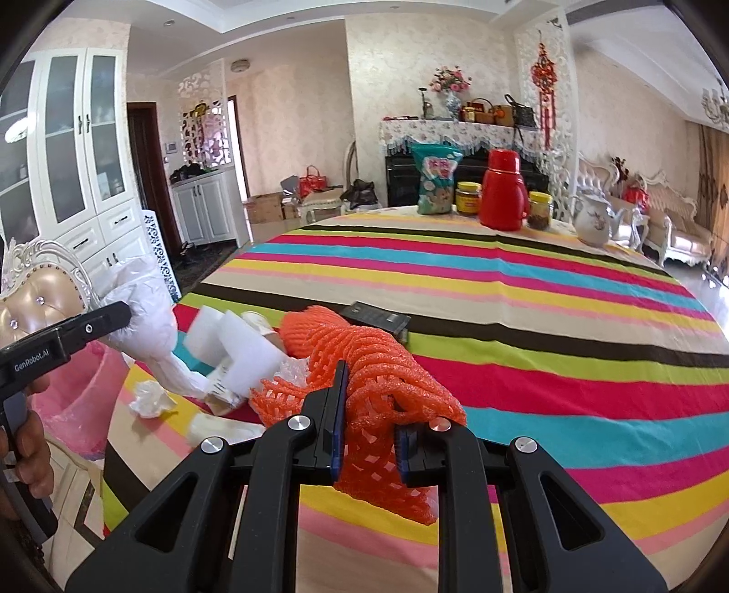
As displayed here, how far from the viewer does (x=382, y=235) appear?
73.3 centimetres

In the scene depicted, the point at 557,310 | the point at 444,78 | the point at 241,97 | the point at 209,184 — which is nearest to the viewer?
the point at 557,310

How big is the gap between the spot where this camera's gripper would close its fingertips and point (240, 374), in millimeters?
169

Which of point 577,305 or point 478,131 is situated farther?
point 478,131

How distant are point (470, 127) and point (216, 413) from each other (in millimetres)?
2675

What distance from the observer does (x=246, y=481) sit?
6.2cm

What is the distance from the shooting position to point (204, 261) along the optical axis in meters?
2.80

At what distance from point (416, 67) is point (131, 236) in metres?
2.87

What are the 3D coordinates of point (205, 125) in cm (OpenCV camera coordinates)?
(-198.5, -216.7, 253.7)

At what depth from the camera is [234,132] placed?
10.961 feet

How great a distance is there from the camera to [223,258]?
283.8 cm

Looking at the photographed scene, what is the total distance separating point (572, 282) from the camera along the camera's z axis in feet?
1.53

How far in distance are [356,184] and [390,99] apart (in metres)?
0.97

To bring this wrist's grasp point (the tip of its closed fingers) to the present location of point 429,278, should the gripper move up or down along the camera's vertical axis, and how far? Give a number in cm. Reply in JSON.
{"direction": "up", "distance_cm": 8.0}

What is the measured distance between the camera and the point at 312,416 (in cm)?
8.1

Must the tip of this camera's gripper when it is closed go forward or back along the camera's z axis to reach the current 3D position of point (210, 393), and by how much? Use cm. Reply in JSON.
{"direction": "forward", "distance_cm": 12.2}

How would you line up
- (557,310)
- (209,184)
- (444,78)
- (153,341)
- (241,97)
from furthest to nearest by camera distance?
(241,97)
(209,184)
(444,78)
(557,310)
(153,341)

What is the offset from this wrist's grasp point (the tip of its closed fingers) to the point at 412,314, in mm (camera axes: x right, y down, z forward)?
(67, -16, 294)

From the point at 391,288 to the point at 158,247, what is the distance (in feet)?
7.29

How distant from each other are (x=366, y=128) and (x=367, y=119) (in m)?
0.10

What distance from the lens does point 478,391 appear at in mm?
287

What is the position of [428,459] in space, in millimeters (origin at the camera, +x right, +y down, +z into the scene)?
(17, 43, 67)

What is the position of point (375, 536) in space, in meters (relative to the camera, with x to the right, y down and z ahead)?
(0.007, 0.187, 0.165)

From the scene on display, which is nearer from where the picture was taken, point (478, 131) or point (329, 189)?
point (478, 131)

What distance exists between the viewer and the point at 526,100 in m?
1.97

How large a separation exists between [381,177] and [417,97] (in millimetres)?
926

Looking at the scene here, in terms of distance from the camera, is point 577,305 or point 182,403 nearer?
point 182,403
